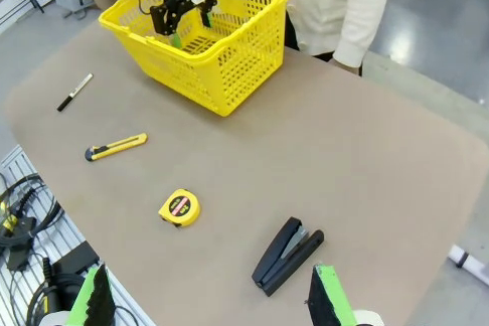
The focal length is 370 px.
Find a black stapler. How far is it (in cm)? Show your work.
Pixel: (294, 242)
Endpoints: (272, 242), (298, 266)
Apparent span = sqrt((298 - 272)^2 + (266 - 242)^2) = 35 px
Real span ≈ 5.1 cm
Distance from the camera = focal length * real span / apparent span = 370 * 5.1 / 35 = 53.9 cm
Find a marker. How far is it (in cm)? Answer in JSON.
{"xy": [79, 87], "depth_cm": 92.8}
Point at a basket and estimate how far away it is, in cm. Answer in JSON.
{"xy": [220, 61], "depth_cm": 58.7}
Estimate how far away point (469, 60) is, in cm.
174.0
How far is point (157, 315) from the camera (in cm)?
52.8
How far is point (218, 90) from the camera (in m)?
0.638
